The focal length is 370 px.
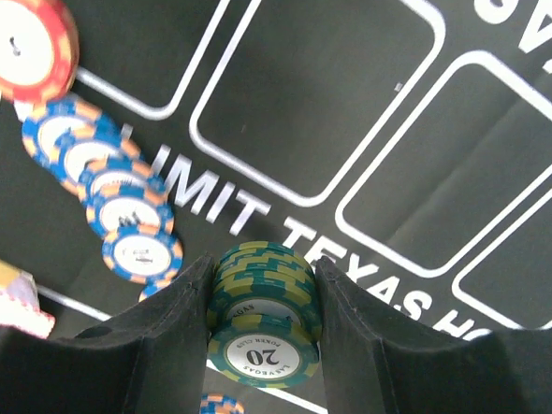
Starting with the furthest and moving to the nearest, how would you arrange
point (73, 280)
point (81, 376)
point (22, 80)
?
point (73, 280)
point (22, 80)
point (81, 376)

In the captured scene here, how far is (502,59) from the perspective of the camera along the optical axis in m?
0.147

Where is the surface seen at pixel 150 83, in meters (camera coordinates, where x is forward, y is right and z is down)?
(0.153, -0.052, -0.051)

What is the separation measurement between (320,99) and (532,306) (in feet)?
0.555

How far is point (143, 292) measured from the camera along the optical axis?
0.200 meters

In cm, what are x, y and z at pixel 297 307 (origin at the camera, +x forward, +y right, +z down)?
(11.8, 0.7, 3.3)

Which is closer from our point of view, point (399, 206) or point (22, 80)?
point (22, 80)

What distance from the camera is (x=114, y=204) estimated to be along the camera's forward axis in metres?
0.165

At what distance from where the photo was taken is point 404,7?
139mm

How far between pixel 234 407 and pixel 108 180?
17.1 centimetres

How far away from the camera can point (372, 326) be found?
7.9cm

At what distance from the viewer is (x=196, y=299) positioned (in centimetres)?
10.7

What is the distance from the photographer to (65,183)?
0.537 ft

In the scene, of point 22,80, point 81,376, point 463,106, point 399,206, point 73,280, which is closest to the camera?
point 81,376

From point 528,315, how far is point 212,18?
226mm

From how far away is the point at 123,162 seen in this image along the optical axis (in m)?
0.157

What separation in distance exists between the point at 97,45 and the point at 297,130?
0.088m

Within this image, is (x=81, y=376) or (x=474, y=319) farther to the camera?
(x=474, y=319)

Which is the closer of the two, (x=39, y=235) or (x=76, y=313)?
(x=39, y=235)

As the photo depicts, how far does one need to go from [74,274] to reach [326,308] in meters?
0.151

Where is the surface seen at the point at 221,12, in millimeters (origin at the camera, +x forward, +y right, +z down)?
(140, -21, -74)

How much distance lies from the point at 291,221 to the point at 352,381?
0.104m

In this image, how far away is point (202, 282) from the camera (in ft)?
0.380
